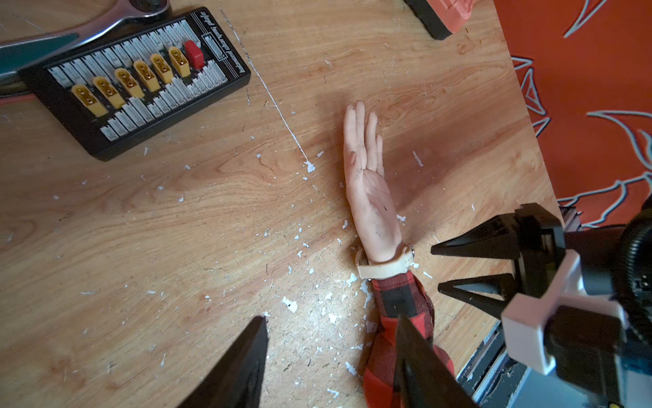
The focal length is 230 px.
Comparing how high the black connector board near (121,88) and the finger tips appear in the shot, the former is higher.
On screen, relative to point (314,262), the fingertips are lower.
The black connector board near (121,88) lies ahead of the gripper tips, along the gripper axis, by 13.6 cm.
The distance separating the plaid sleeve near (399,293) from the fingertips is 18.1 cm.
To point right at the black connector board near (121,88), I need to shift 16.7 cm left and 7.8 cm up.
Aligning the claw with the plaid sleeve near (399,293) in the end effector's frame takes 7.7 cm right and 11.4 cm down.
